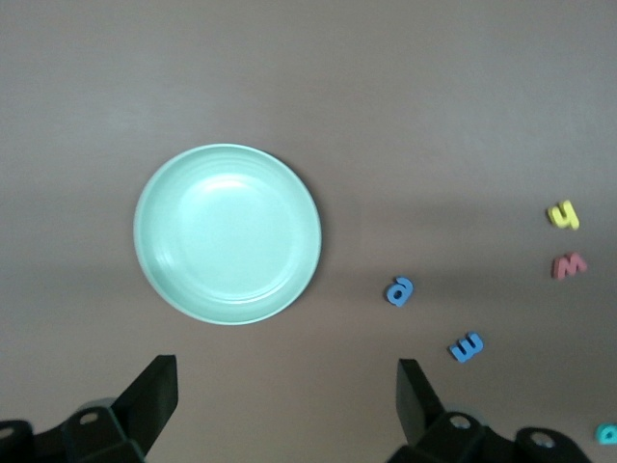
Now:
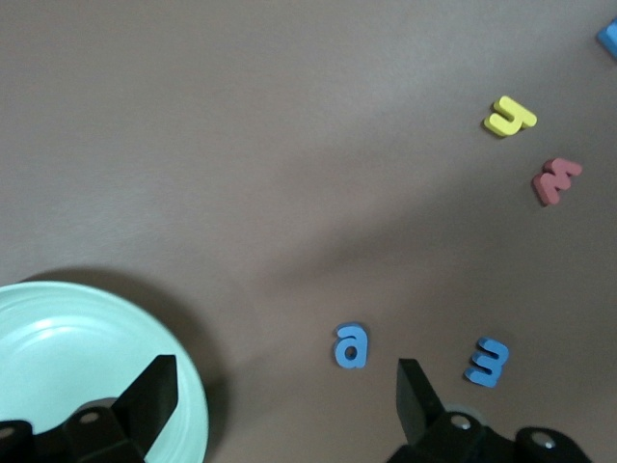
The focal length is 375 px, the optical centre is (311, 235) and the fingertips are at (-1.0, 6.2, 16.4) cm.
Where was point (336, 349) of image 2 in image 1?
[390, 288]
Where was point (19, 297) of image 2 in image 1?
[219, 155]
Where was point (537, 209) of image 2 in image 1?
[547, 277]
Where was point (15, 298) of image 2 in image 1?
[216, 155]
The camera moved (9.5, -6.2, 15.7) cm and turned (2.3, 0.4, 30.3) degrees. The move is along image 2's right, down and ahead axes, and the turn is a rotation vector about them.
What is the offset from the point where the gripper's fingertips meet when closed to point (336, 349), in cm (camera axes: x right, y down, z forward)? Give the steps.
In image 1: (390, 288)
Lens distortion: small
Without the rotation = (390, 288) rotated by (-2.3, -0.4, -30.3) degrees = (408, 256)
Disparity in y = 256 − 349 = -93 px
Pixels from centre = 256 − 235 = 21 px
Depth = (focal length × move down − pixels from centre × move ahead) / disparity = (375 × (-6.2) − 21 × 15.7) / (-93) = (-2325 − 329.7) / (-93) = -2654.7 / (-93) = 28.5 cm
Right of the camera = (x − centre x) × depth / focal length = (336 − 311) × 28.5 / 375 = 1.9 cm
Down from the camera = (y − centre y) × depth / focal length = (349 − 235) × 28.5 / 375 = 8.7 cm
Offset = (right, down, depth) − fingertips = (1.9, 8.7, 28.5) − (-1.0, 6.2, 16.4) = (2.9, 2.5, 12.1) cm
Between the fingers? no
